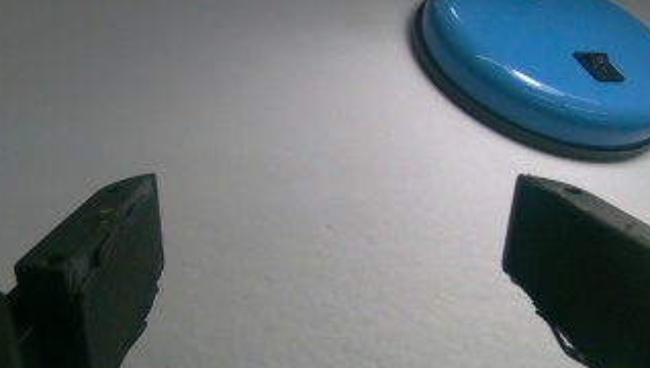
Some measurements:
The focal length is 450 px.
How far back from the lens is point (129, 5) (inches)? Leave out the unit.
8.6

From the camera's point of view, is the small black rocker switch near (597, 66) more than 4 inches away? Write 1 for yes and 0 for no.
1

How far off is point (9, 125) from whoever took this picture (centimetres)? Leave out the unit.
15.7

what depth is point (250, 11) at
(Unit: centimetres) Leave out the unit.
23.8

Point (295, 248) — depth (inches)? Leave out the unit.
6.0

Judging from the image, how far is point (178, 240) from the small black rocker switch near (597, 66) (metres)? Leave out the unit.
0.210

